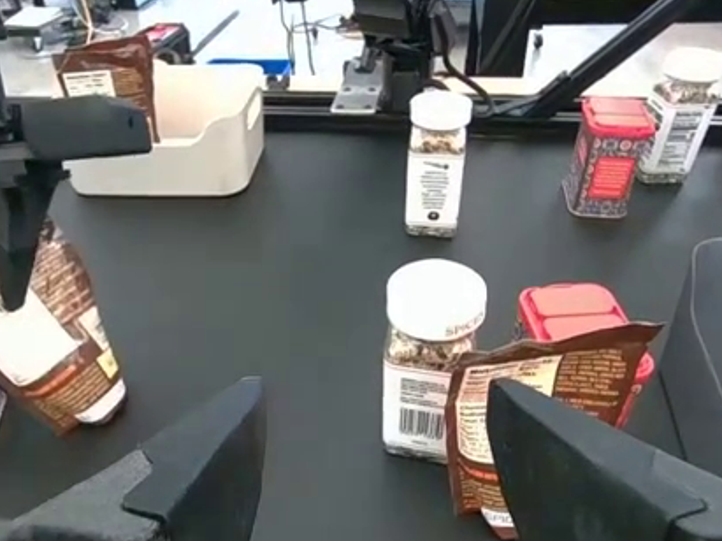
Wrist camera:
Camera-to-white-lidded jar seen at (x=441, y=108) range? 423 mm
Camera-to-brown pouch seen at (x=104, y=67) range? 509 mm
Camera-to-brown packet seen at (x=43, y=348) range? 301 mm
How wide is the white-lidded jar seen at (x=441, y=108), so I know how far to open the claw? 42 mm
